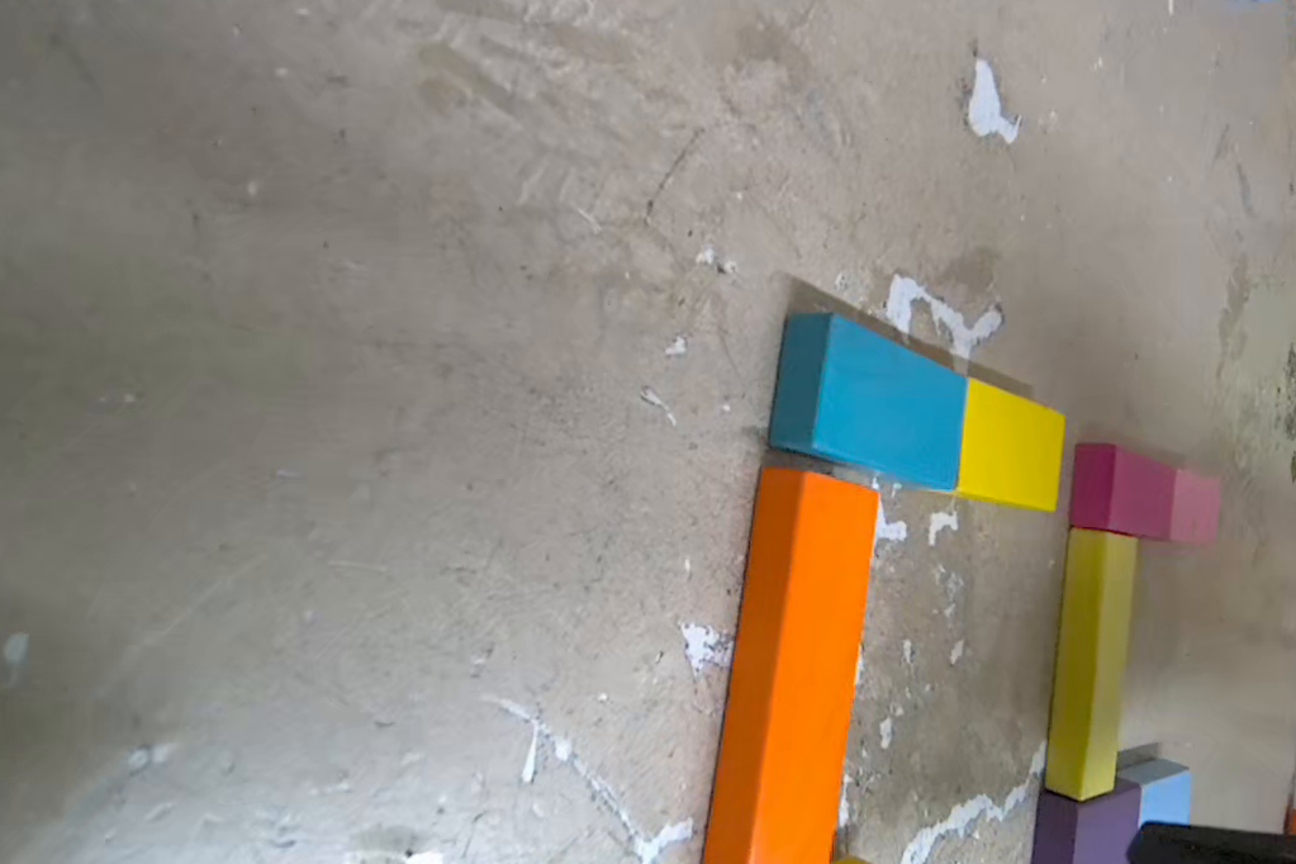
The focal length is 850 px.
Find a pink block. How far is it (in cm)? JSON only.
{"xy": [1138, 497], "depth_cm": 32.0}
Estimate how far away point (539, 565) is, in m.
0.158
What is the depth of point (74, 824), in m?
0.111
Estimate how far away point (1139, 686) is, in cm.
37.2
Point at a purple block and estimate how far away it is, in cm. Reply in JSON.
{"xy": [1078, 829], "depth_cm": 29.9}
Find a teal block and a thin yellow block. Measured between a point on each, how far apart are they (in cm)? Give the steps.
Teal block: pixel (868, 407), depth ≈ 20.0 cm
Thin yellow block: pixel (1011, 454), depth ≈ 25.0 cm
Offset across the image ≈ 5.0 cm
Depth offset = 25.0 − 20.0 = 5.0 cm
Total distance = √(offset across the image² + depth offset²) = √(5.0² + 5.0²) = 7.1 cm
